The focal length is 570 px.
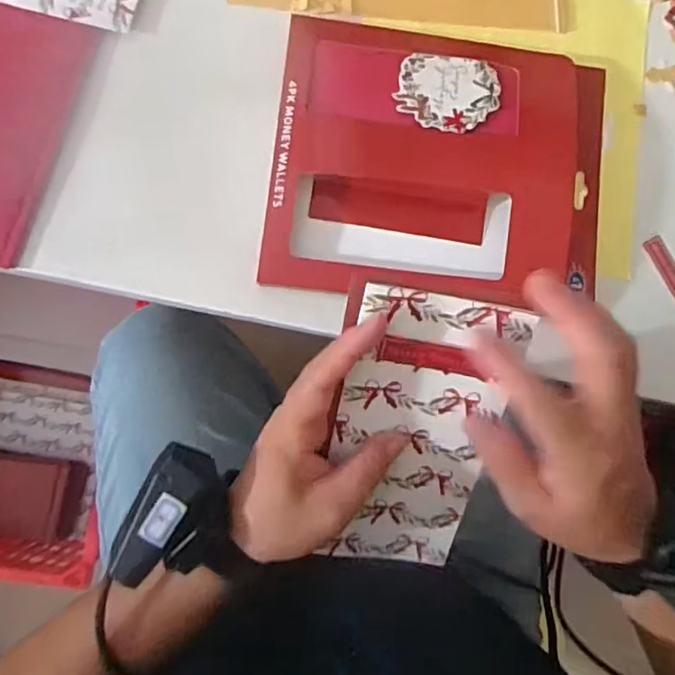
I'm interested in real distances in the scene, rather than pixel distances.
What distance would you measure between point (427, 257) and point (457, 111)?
10.3cm

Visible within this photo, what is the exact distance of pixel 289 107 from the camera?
1.308 feet

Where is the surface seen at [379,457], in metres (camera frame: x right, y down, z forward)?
(0.023, 0.064, 0.304)

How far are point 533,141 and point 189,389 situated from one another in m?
0.347

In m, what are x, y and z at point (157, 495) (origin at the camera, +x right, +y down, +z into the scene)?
(-0.090, 0.079, 0.285)

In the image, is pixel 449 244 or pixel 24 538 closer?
pixel 449 244

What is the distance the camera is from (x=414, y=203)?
0.406 meters

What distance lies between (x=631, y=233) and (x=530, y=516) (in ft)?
0.806

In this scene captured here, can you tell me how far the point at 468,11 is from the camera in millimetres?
436

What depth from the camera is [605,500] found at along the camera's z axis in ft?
0.886

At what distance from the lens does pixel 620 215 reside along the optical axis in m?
0.422

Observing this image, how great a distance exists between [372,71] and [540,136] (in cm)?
12.6

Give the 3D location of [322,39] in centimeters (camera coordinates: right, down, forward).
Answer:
(-1.1, -21.2, 40.8)

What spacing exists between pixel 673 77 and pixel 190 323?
43.5cm

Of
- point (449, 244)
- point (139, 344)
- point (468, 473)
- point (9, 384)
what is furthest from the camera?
point (9, 384)

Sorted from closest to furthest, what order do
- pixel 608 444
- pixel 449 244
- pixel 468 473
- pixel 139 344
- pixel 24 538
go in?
pixel 608 444 < pixel 468 473 < pixel 449 244 < pixel 139 344 < pixel 24 538

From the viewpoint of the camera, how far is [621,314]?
0.417 meters

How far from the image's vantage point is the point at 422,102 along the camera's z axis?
396 mm

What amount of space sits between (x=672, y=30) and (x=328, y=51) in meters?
0.269

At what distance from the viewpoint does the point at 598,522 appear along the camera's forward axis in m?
0.274

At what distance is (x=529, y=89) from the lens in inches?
15.88

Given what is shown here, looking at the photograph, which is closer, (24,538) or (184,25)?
(184,25)

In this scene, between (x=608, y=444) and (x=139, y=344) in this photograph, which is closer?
(x=608, y=444)
